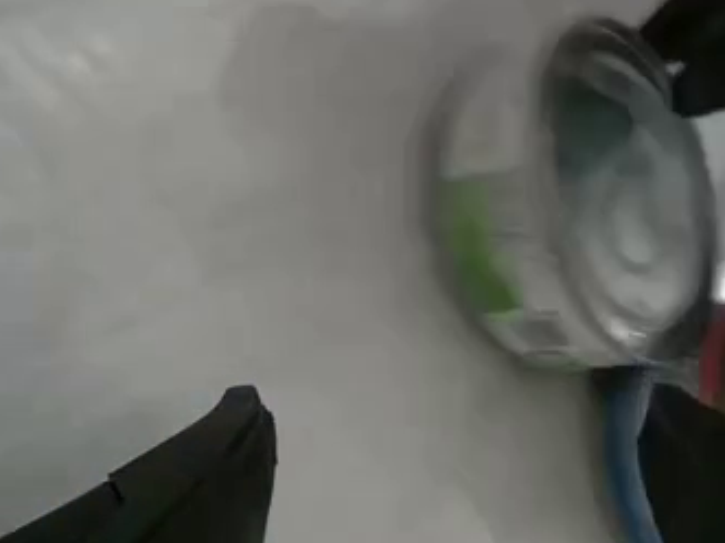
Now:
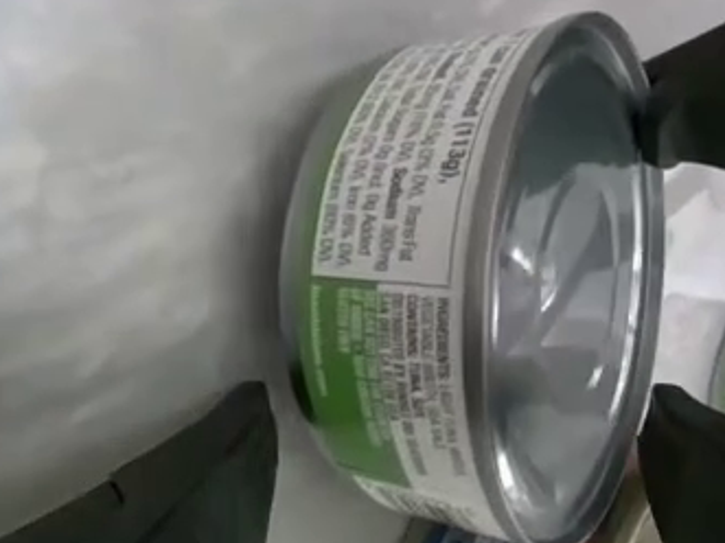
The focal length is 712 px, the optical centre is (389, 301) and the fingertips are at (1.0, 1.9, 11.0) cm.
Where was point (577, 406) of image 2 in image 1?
[666, 268]
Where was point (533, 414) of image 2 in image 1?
[625, 285]
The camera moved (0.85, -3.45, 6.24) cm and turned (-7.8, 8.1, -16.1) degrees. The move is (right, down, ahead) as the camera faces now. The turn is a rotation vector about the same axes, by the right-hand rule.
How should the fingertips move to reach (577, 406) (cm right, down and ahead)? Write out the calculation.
In image 1: (666, 268)
Lens distortion: small
Without the rotation = (666, 268) rotated by (7.8, -8.1, 16.1) degrees = (570, 237)
Shift in y = 237 - 406 = -169 px
Pixels from centre = 237 - 301 = -64 px
Depth = (focal length * move down - pixels from centre * move ahead) / shift = (712 * (-3.45) - (-64) * 6.24) / (-169) = (-2456.4 - (-399.36)) / (-169) = -2057.04 / (-169) = 12.2 cm
Right of the camera = (x - centre x) * depth / focal length = (577 - 389) * 12.2 / 712 = 3.2 cm
Down from the camera = (y - centre y) * depth / focal length = (406 - 301) * 12.2 / 712 = 1.8 cm
From the fingertips = (right, down, depth) - fingertips = (3.2, 1.8, 12.2) - (1.0, 1.9, 11.0) = (2.2, -0.1, 1.2) cm
Would the fingertips close on that exact spot? maybe
